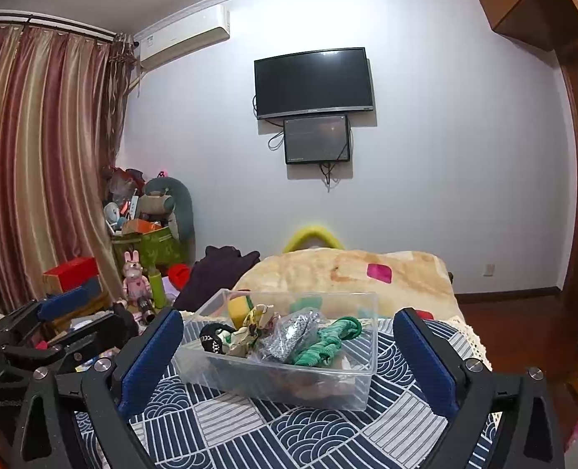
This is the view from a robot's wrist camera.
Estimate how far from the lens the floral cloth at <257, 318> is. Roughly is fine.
about 27 cm
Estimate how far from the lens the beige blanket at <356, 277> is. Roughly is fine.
about 77 cm
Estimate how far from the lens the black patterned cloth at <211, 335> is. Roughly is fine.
about 30 cm
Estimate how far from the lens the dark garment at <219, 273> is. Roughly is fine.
about 89 cm
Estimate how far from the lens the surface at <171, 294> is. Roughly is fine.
about 109 cm
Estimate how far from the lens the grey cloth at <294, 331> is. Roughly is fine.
about 26 cm
